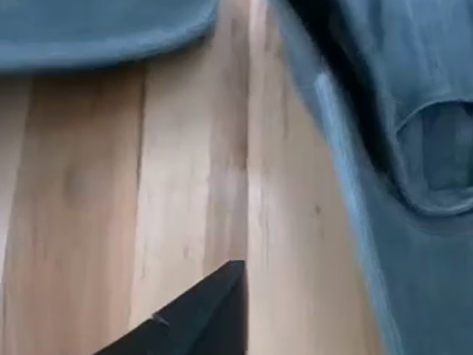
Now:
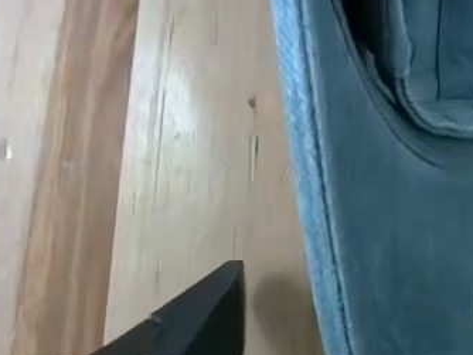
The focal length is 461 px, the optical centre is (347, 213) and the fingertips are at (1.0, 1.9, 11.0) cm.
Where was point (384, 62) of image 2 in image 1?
[392, 175]
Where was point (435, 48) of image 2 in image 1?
[423, 162]
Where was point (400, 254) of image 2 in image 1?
[417, 292]
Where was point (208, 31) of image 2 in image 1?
[287, 169]
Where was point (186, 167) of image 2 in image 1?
[283, 254]
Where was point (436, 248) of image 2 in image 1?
[439, 286]
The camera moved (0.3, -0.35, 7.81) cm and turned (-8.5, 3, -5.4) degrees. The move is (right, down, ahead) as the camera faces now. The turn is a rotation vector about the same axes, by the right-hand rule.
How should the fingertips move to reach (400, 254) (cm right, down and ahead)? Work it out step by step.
Match in image 1: (417, 292)
Lens distortion: small
With the camera's turn undone = (417, 292) rotated by (8.5, -3, 5.4) degrees = (387, 228)
Parallax in y = 228 − 254 = -26 px
Pixels from centre = 228 − 213 = 15 px
Depth = (focal length × move down − pixels from centre × move ahead) / parallax = (461 × (-0.35) − 15 × 7.81) / (-26) = (-161.35 − 117.15) / (-26) = -278.5 / (-26) = 10.7 cm
Right of the camera = (x − centre x) × depth / focal length = (400 − 347) × 10.7 / 461 = 1.2 cm
Down from the camera = (y − centre y) × depth / focal length = (254 − 213) × 10.7 / 461 = 1.0 cm
Offset = (right, down, depth) − fingertips = (1.2, 1.0, 10.7) − (1.0, 1.9, 11.0) = (0.2, -0.9, -0.3) cm
Between the fingers? yes
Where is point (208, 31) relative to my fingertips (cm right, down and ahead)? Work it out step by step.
Match in image 1: (287, 169)
Lens distortion: small
With the camera's turn undone = (287, 169) rotated by (8.5, -3, 5.4) degrees = (268, 91)
Parallax in x = 268 − 208 = 60 px
Pixels from centre = 268 − 347 = -79 px
Depth = (focal length × move right − pixels from centre × move ahead) / parallax = (461 × 0.3 − (-79) × 7.81) / 60 = (138.3 − (-616.99)) / 60 = 755.29 / 60 = 12.6 cm
Right of the camera = (x − centre x) × depth / focal length = (208 − 347) × 12.6 / 461 = -3.8 cm
Down from the camera = (y − centre y) × depth / focal length = (31 − 213) × 12.6 / 461 = -5.0 cm
Offset = (right, down, depth) − fingertips = (-3.8, -5.0, 12.6) − (1.0, 1.9, 11.0) = (-4.8, -6.9, 1.6) cm
Between the fingers? no
